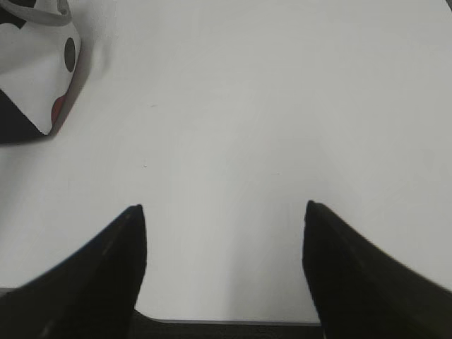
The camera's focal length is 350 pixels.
(1) How far is the lunch bag at pixel (35,70) from my fingertips?
Solution: 40.6 centimeters
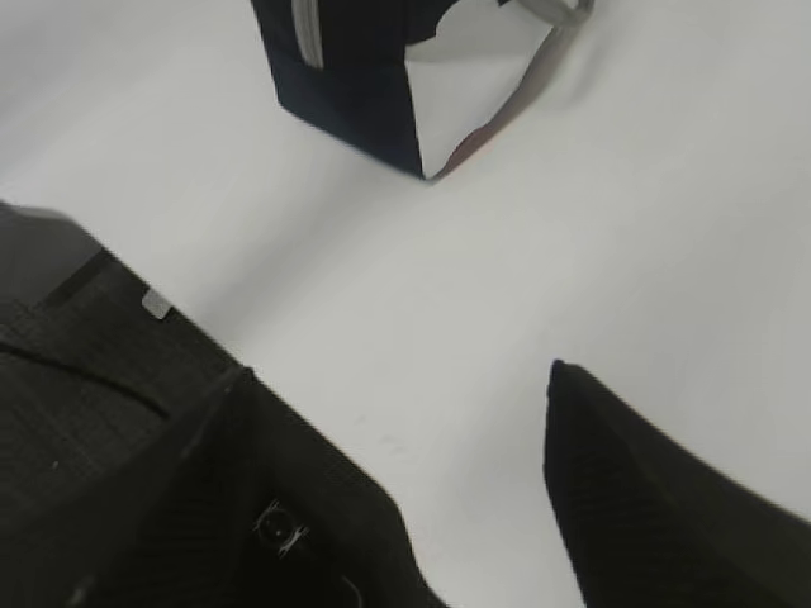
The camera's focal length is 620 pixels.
(2) How far is the bag at pixel (356,89) from my fingertips?
Solution: 32.7 centimeters
